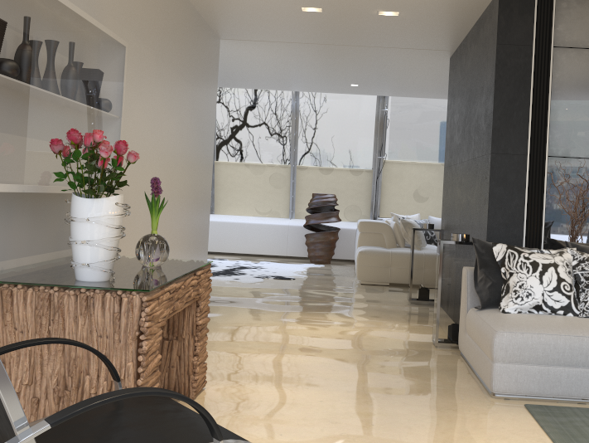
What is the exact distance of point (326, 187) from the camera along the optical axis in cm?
1378

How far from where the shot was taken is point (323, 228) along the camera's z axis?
43.8 ft

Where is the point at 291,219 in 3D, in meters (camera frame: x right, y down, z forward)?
(-0.06, -0.04, 13.79)

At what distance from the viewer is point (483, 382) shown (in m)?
4.77

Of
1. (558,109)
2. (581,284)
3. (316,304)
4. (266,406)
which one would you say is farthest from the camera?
(316,304)

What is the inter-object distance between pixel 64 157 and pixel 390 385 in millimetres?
2535

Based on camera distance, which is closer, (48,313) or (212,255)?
(48,313)

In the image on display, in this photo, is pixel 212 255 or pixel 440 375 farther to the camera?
pixel 212 255

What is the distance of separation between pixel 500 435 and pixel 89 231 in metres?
2.28

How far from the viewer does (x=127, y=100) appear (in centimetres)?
509

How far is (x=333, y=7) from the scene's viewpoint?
21.7 feet

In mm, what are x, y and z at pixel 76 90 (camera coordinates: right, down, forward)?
(-1090, -659, 3712)

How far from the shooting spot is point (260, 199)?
45.8 feet

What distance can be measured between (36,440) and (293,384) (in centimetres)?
246

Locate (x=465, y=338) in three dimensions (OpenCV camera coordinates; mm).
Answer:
(1268, 859, 5421)

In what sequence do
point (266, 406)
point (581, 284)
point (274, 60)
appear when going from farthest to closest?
1. point (274, 60)
2. point (581, 284)
3. point (266, 406)

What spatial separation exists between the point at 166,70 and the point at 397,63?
390 cm

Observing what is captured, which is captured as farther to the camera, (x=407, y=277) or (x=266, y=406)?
(x=407, y=277)

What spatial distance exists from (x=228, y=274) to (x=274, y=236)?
10.4ft

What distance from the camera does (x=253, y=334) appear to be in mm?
6159

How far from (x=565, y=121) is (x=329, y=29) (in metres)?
2.79

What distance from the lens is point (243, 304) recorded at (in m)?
7.76

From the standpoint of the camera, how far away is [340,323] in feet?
22.7
